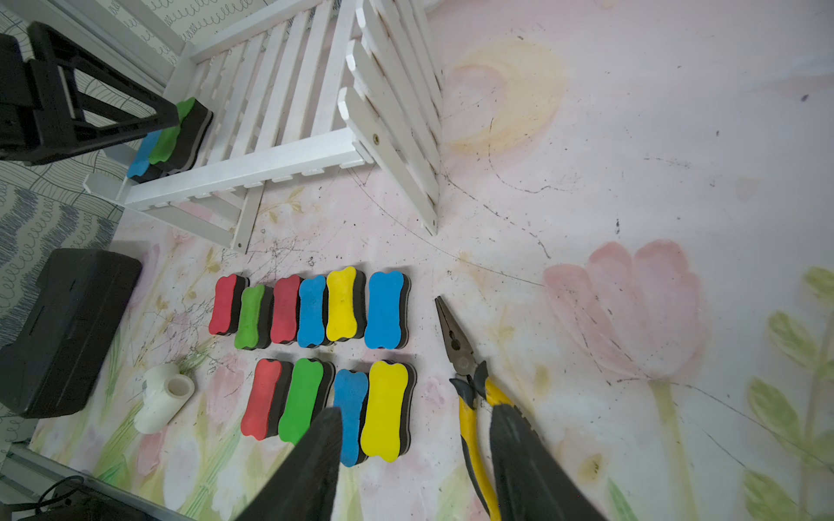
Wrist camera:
<question>State the distance between the gripper fingertips and the blue eraser at (386, 333). Roughly is fine.</question>
<answer>about 7 inches</answer>
<question>How long is a straight line from the fingertips to the pliers? Roughly is fine.</question>
<answer>about 6 inches</answer>
<question>side-to-side offset of the small block at (230, 286) from fingertips
Roughly is fine.</question>
<answer>9 inches to the left</answer>
<question>how much further does the gripper need to advance to be level with the green eraser at (314, 373)
Roughly is fine.</question>
<answer>about 6 inches</answer>
<question>Depth estimate for the small block at (230, 286), please. Roughly is fine.</question>
<answer>about 15 inches</answer>
<question>Tell me the sideways distance I'd have to cover to line up with the green eraser at (314, 373). Roughly is fine.</question>
<answer>4 inches to the left</answer>
